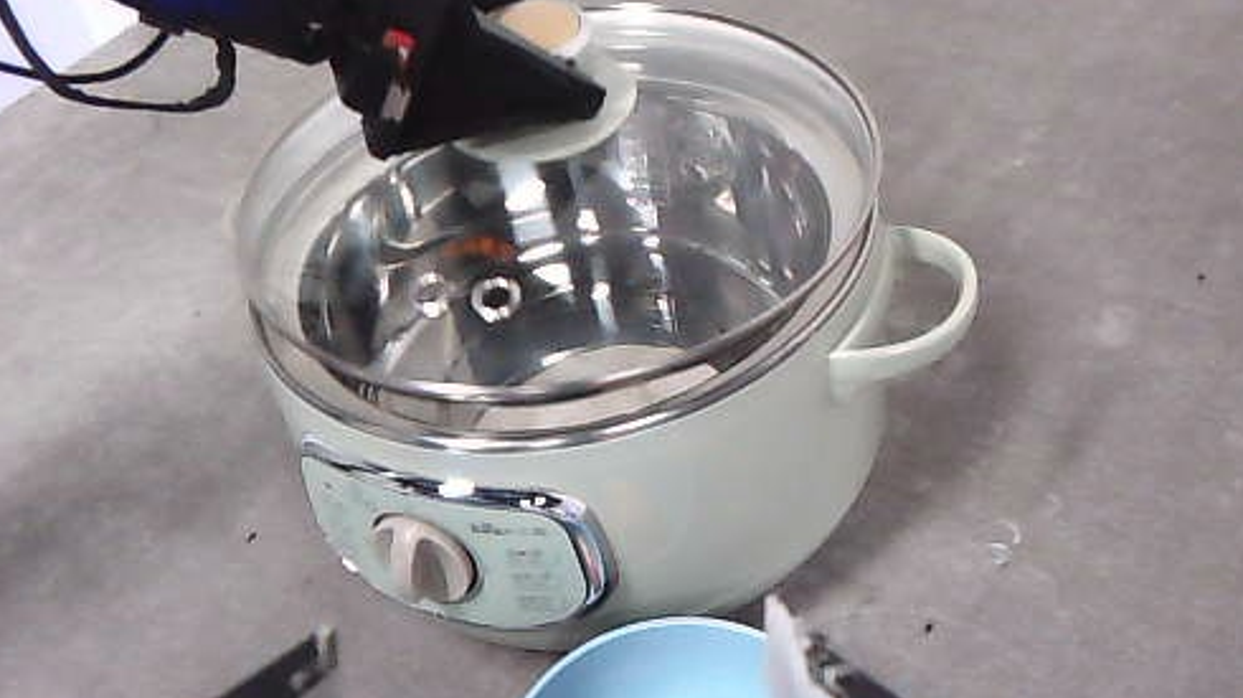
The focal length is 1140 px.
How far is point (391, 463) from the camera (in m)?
0.374
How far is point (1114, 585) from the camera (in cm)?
43.9
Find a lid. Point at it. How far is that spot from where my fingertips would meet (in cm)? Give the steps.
Where the fingertips would meet: pixel (564, 659), depth ≈ 13.4 cm
Lid: pixel (549, 288), depth ≈ 52.0 cm
Forward = object depth - fingertip depth = 52.0 - 13.4 = 38.6 cm
Right of the fingertips ≈ -0.7 cm
Down from the fingertips ≈ -9.4 cm
Distance = sqrt(forward^2 + right^2 + down^2) = sqrt(38.6^2 + (-0.7)^2 + (-9.4)^2) = 39.7 cm
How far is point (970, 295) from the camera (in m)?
0.382
